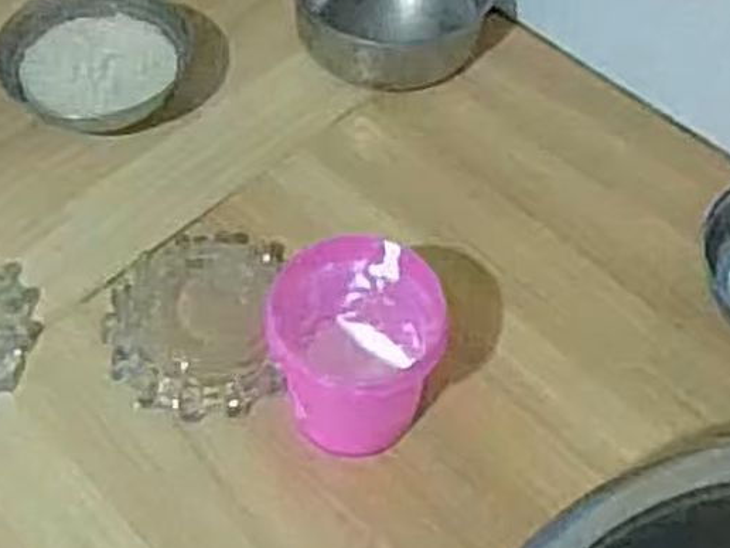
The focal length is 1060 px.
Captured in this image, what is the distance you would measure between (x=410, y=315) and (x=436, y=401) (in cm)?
5.9

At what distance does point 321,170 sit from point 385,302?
15.6cm

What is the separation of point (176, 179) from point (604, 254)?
11.76 inches

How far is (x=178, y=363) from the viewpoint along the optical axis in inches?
25.36

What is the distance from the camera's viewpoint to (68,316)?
26.26 inches

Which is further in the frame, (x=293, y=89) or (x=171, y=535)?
(x=293, y=89)

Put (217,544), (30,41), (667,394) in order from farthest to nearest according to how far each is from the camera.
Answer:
(30,41) → (667,394) → (217,544)

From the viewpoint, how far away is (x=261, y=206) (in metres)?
0.712

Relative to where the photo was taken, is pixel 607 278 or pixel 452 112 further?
pixel 452 112

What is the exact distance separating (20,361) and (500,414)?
0.962 ft

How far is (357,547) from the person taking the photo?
0.591 metres

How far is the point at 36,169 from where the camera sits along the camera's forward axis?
0.756m

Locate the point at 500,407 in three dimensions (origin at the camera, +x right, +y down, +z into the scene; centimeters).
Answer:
(8.1, 7.9, 64.2)

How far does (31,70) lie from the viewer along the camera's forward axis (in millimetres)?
741

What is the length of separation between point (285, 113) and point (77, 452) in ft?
0.956

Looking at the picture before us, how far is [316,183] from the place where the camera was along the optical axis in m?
0.734

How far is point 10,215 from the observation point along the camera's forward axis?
731 mm

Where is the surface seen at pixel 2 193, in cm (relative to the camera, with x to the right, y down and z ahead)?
(-25.6, -5.7, 74.2)

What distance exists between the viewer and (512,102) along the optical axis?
78.6cm

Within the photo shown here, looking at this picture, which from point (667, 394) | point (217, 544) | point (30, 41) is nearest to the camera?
point (217, 544)

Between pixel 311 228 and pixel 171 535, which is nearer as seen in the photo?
pixel 171 535

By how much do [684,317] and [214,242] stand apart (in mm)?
303

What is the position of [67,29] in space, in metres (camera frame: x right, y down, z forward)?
(-0.212, -0.174, 0.745)
